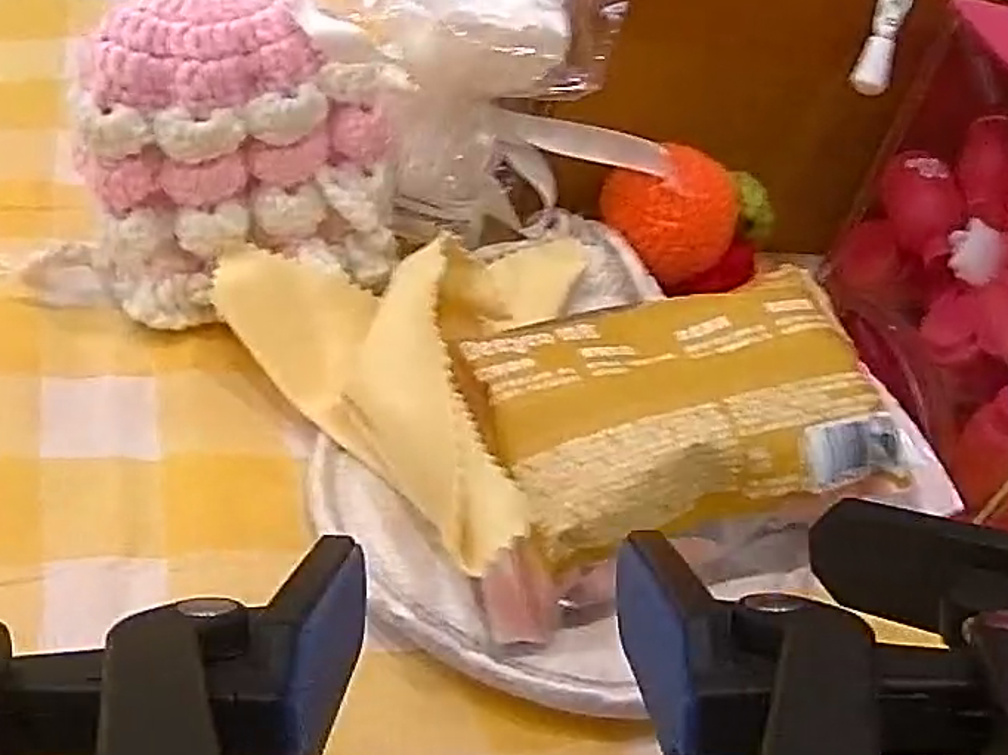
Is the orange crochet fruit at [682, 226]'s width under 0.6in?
No

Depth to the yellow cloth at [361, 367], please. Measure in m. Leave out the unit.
0.252

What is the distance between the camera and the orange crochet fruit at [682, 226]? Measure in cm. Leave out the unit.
30.8

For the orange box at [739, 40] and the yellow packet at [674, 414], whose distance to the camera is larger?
orange box

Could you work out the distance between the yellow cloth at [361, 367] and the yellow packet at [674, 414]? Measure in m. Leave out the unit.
0.073

